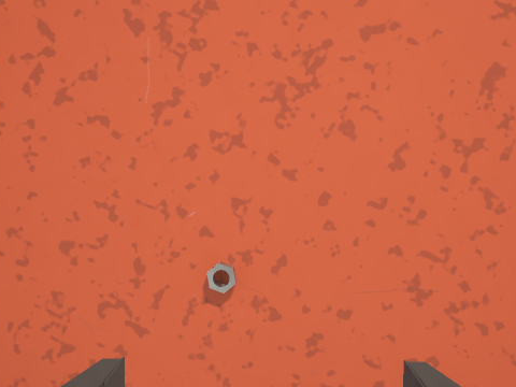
the nut seen at column 217, row 285 position wrt fingertips = Left 0.02 meters, up 0.01 meters, forward 0.07 meters.
the spot at pixel column 229, row 321 from gripper fingertips = 0.08 meters.
